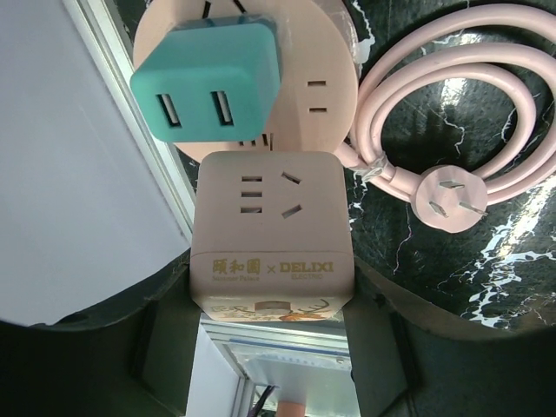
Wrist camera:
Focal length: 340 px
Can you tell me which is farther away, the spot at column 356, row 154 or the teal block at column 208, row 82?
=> spot at column 356, row 154
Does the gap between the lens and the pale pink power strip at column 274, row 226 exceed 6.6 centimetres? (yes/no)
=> yes
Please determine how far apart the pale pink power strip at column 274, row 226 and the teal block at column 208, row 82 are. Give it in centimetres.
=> 4.9
